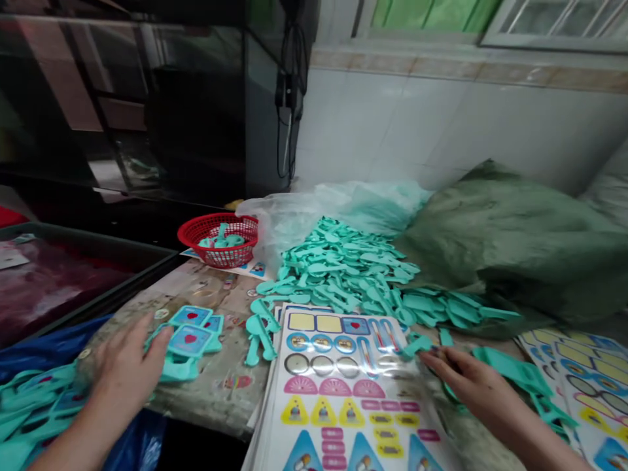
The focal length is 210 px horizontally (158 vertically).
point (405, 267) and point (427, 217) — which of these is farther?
point (427, 217)

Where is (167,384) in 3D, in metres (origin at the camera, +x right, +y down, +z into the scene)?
(-0.200, 0.269, 0.257)

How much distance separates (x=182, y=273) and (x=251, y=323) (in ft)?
0.802

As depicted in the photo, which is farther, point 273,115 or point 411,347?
point 273,115

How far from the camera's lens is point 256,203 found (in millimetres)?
473

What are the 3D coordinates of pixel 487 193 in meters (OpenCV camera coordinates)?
(0.604, -0.194, 0.765)

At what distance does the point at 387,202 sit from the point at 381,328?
467 mm

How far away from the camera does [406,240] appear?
635 millimetres

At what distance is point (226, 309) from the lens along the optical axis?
389 millimetres

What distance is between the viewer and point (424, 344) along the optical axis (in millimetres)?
371

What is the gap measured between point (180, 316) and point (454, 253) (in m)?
0.573

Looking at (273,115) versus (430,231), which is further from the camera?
(273,115)

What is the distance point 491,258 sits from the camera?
1.361ft

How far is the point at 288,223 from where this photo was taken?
17.88 inches

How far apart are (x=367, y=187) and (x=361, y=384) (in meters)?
0.573

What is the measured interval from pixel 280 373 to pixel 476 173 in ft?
3.789

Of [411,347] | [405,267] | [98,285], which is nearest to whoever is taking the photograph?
[411,347]

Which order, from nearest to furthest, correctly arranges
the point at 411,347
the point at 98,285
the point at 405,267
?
the point at 411,347
the point at 405,267
the point at 98,285

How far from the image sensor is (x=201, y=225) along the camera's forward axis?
1.619ft

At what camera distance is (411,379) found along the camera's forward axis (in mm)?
304

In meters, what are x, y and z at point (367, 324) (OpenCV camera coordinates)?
(0.099, 0.222, 0.385)

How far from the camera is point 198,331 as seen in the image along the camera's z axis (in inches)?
12.00

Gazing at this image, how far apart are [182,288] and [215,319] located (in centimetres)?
13.4
